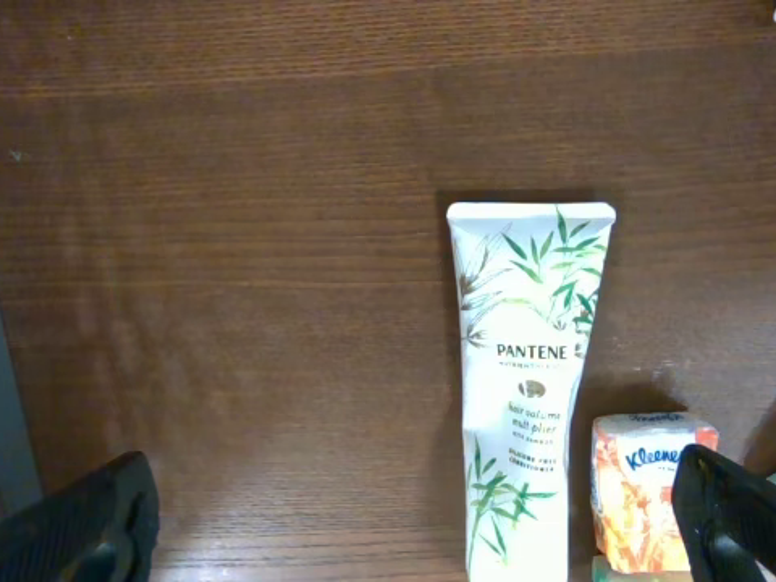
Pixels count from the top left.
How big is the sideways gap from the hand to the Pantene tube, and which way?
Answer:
5.1cm to the right
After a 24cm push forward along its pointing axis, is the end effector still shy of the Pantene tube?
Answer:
No
